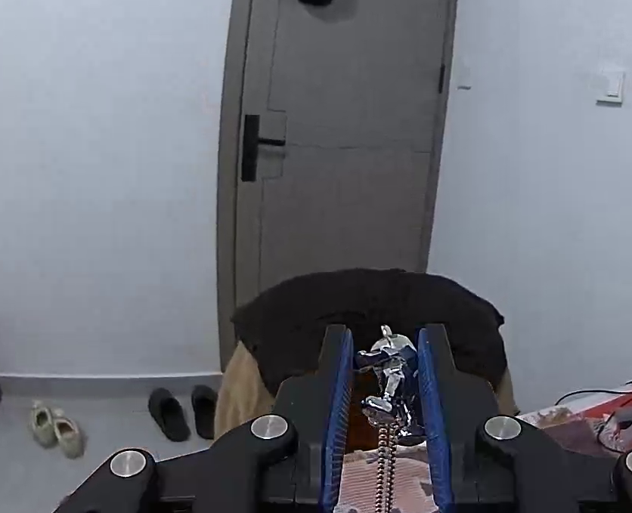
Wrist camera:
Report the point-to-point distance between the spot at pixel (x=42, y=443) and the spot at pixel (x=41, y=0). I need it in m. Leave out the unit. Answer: 1.55
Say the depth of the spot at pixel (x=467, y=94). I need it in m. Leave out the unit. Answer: 1.62
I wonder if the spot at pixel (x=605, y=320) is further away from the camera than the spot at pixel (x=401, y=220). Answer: no
